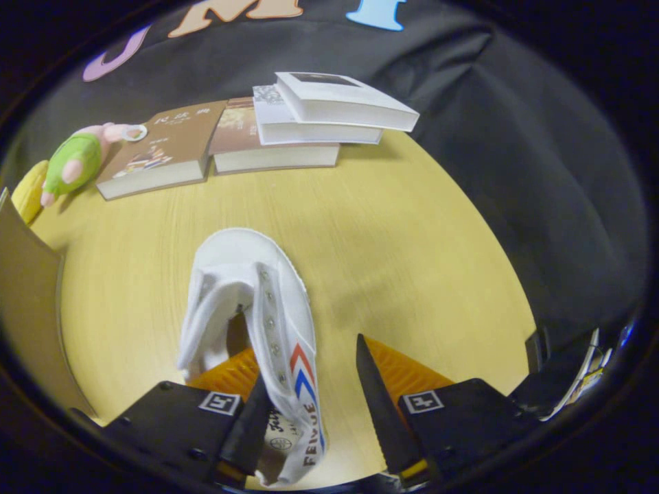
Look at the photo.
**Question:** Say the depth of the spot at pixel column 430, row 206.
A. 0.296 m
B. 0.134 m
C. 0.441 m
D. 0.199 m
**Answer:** A

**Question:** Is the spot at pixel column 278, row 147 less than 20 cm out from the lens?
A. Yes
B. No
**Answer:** B

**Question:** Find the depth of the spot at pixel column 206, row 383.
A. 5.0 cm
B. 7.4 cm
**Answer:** B

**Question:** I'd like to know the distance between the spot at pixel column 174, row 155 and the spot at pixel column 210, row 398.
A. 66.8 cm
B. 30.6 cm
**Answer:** B

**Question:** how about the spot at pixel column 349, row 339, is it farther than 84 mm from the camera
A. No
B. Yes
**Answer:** B

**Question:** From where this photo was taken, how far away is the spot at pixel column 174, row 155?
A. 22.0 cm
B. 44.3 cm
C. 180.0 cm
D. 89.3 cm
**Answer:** A

